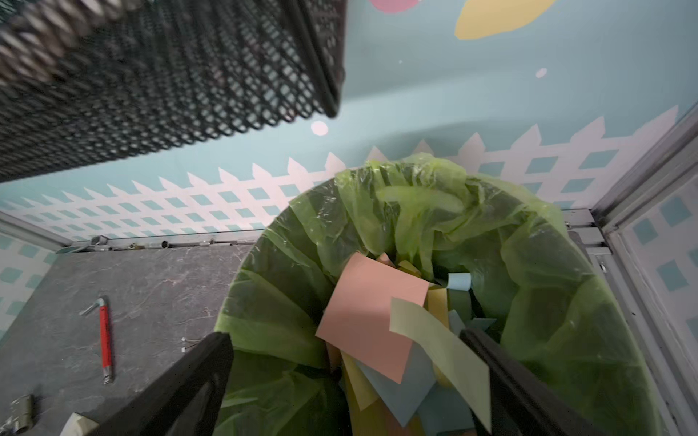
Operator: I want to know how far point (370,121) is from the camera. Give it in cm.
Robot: 28.4
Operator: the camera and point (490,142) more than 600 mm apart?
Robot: no
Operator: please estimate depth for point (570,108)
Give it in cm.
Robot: 25.2
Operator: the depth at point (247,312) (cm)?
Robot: 15.3
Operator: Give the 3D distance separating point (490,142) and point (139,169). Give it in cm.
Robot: 52.1
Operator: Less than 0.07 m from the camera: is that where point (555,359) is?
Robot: no
